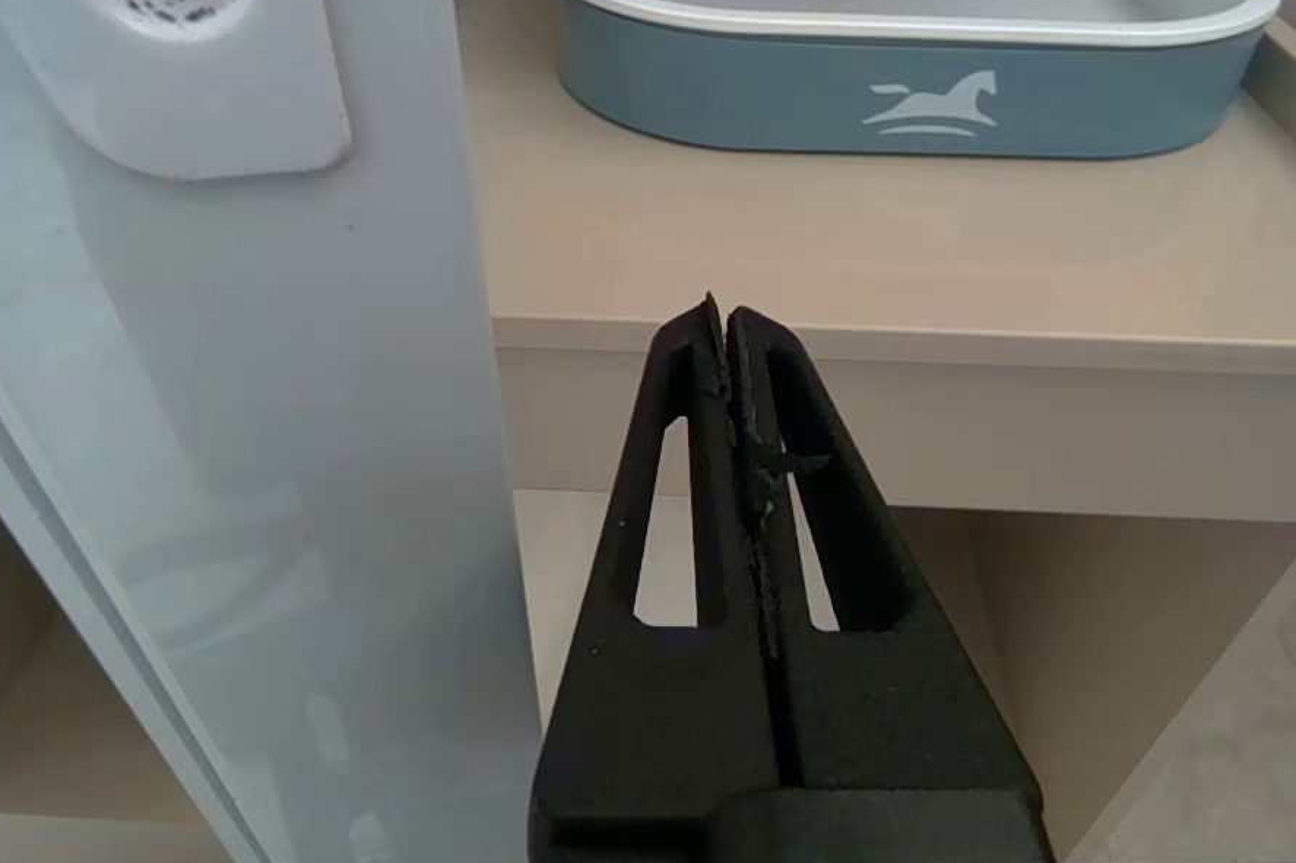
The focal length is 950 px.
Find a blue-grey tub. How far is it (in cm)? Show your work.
Pixel: (982, 57)
Edge pixels: (567, 10), (1276, 10)
Size in pixels = 1276 - 567 = 709 px
Actual size: about 30.4 cm
Distance from the camera = focal length * actual size / size in pixels = 950 * 30.4 / 709 = 40.7 cm
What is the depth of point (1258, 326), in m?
0.33
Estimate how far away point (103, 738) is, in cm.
72.2
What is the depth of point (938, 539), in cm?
87.4
